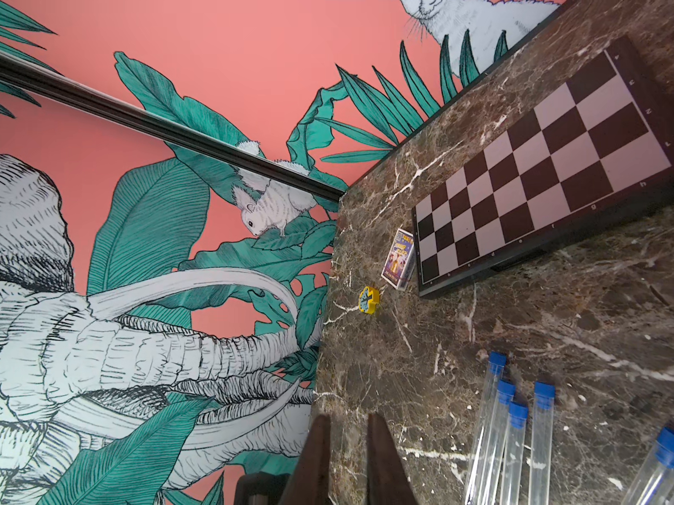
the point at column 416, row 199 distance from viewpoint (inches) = 19.8
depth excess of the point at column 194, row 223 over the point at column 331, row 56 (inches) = 9.3
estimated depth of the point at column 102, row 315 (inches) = 23.8
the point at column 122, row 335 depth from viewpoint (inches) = 24.1
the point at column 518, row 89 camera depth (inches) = 14.0
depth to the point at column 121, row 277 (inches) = 24.8
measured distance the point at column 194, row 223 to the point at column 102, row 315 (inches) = 10.1
